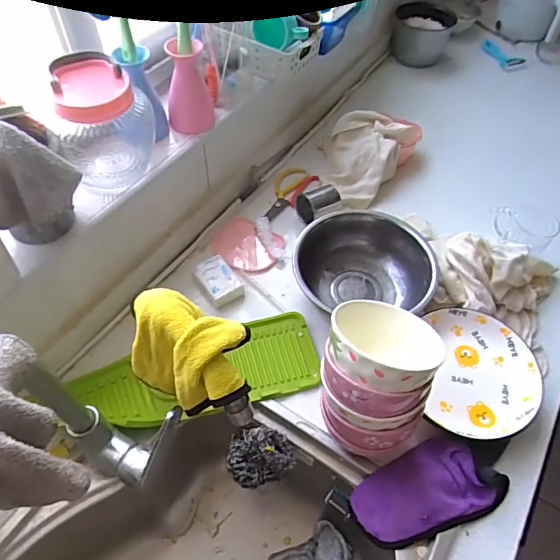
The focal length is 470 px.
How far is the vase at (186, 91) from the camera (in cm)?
67.5
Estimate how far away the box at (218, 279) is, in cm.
71.6
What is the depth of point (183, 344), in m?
0.395
